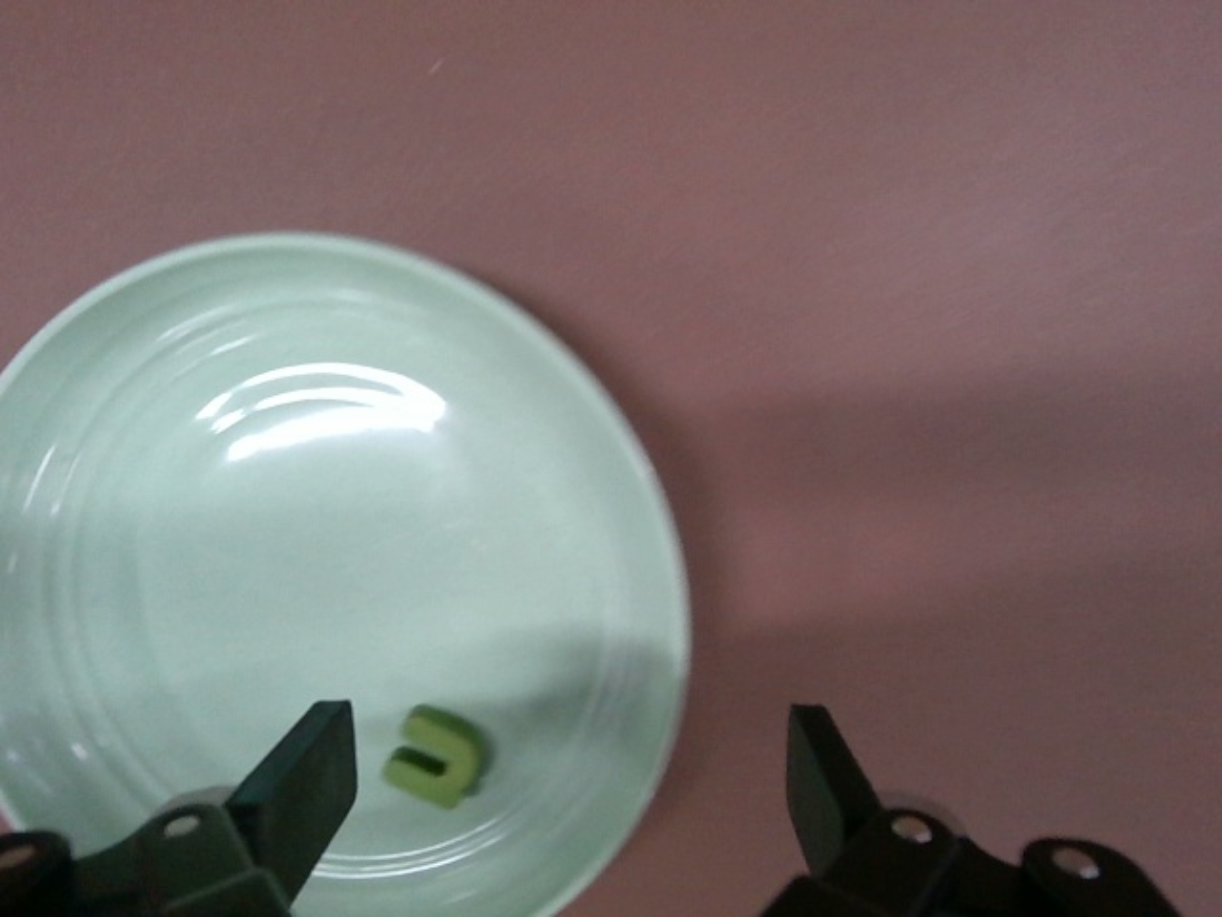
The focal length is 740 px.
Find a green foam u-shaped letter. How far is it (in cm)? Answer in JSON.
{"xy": [440, 755], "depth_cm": 20.8}
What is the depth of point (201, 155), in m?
0.207
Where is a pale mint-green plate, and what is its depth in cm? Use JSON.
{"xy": [172, 554], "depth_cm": 21.3}
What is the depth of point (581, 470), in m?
0.199
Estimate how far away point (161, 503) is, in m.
0.212
